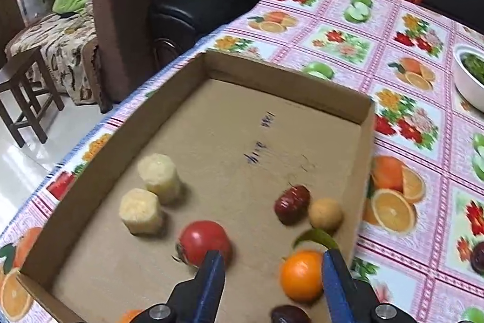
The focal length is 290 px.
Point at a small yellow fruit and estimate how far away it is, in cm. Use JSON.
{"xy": [326, 214], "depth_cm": 20.9}
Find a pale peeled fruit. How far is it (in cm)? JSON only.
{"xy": [140, 210], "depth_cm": 19.0}
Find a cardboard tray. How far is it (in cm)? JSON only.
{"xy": [88, 271], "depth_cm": 18.3}
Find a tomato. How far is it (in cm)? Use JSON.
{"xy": [202, 235], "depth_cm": 18.2}
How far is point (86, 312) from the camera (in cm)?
16.5
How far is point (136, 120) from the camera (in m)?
0.241
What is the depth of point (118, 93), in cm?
136.4
